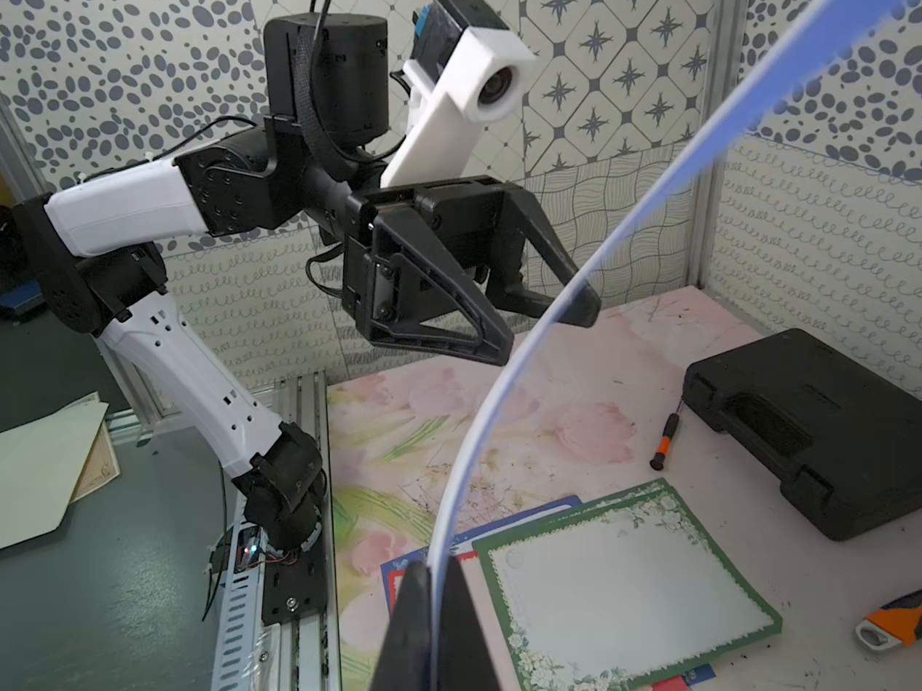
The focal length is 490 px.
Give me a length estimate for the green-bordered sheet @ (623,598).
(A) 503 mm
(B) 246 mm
B

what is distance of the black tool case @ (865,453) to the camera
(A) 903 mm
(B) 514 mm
B

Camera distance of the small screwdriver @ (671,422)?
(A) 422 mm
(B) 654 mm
B

